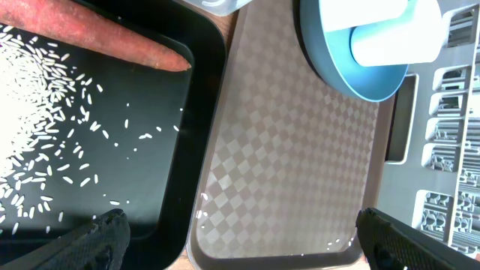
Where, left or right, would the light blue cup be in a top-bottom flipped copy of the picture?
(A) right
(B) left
A
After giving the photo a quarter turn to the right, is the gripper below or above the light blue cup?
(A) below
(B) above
B
